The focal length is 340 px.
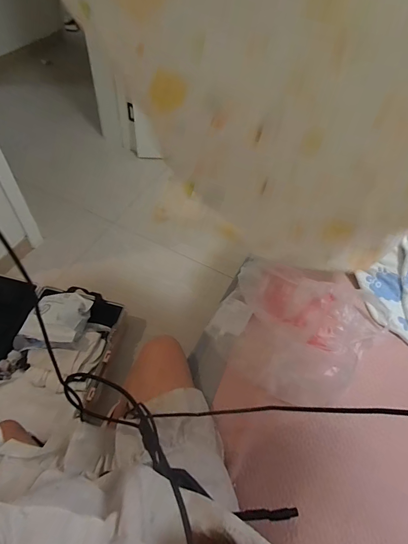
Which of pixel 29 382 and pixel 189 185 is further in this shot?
pixel 29 382

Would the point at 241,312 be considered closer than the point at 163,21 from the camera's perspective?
No

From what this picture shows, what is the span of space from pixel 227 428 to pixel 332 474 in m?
0.195

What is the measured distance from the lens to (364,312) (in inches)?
30.08

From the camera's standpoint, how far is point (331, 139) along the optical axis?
1.753 ft

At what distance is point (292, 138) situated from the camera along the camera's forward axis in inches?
22.69

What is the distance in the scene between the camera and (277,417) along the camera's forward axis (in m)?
0.632

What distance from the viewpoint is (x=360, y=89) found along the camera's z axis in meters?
0.444

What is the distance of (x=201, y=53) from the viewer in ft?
1.463

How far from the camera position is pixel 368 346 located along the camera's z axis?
0.730m

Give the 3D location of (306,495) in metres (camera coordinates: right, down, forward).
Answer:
(0.177, 0.388, 0.581)

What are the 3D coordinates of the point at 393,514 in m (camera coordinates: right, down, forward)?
(0.317, 0.406, 0.562)

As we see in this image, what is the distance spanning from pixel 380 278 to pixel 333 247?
0.512ft

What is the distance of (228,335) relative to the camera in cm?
73.4

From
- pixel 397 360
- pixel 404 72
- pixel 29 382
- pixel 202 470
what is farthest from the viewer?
pixel 29 382

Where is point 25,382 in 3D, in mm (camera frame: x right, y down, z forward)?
(-537, 335, 1013)

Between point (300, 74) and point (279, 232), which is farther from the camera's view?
point (279, 232)

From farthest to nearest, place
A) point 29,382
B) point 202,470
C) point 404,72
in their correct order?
1. point 29,382
2. point 202,470
3. point 404,72

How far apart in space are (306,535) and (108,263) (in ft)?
4.516

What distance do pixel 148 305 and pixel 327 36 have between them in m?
1.532

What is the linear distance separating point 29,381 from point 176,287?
35.13 inches

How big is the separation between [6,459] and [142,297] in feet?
3.934

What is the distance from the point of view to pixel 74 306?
3.886 ft
